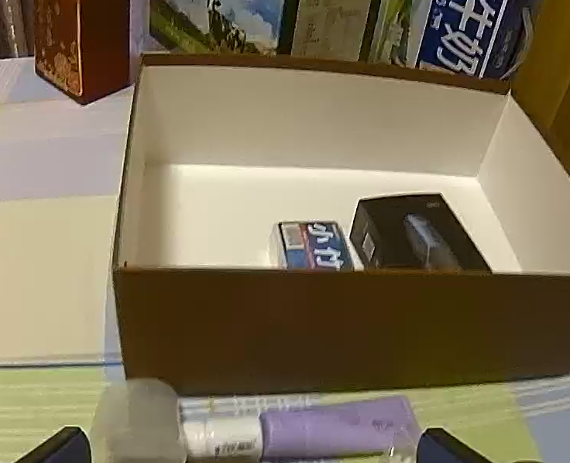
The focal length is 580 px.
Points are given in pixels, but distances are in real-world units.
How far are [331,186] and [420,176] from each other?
0.099 meters

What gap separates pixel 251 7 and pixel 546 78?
21.99 inches

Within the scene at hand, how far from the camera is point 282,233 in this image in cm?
43.9

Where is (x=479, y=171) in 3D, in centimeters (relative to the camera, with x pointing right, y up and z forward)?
(20.2, 6.5, 57.5)

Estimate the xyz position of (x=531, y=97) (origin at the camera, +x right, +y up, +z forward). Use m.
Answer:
(0.404, 0.227, 0.870)

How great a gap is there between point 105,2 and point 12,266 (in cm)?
28.6

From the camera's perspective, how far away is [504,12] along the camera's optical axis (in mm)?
551

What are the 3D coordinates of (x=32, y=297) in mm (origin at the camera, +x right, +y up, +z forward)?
(-188, -46, 399)

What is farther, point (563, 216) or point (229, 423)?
point (563, 216)

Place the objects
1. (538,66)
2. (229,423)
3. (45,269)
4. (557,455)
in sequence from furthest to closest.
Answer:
(538,66)
(45,269)
(557,455)
(229,423)

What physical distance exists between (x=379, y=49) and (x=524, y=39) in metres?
0.186

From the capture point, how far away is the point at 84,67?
0.559 m

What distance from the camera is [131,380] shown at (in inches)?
13.30

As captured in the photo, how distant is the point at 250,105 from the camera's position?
49.5 centimetres

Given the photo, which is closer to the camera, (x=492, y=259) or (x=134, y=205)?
(x=134, y=205)

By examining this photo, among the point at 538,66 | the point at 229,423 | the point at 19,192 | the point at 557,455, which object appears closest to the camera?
the point at 229,423

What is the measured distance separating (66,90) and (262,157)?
9.66 inches

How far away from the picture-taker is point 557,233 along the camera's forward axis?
1.451ft

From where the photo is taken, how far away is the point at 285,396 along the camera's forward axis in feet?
1.229

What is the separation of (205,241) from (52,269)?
0.125m

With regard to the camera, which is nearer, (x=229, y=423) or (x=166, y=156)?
(x=229, y=423)

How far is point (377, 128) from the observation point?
1.737 ft

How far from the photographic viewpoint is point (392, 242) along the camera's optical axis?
0.429m
